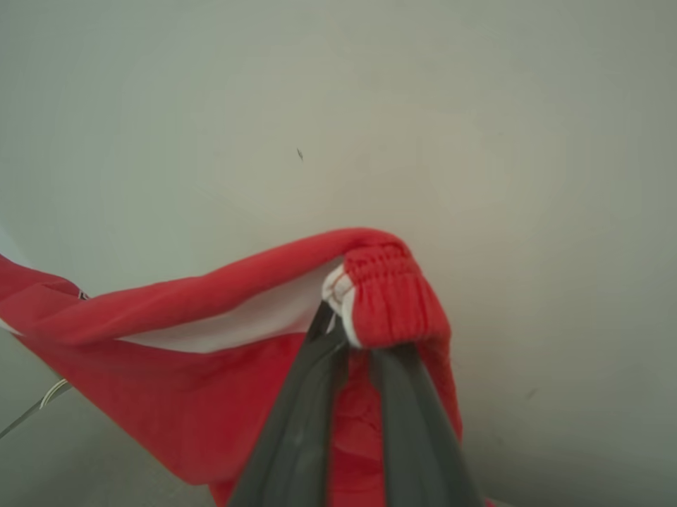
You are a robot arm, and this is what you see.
> depth of pixel <326, 215>
Give it in inches. Round it. Format: JSON
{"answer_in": 11}
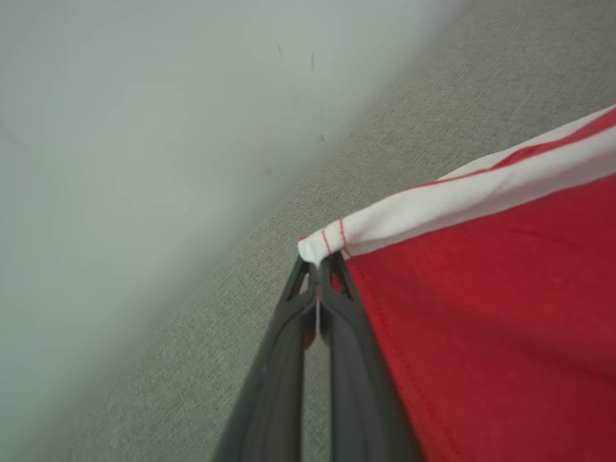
> depth of pixel <47, 55>
Give it in inches. Round it. Format: JSON
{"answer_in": 8}
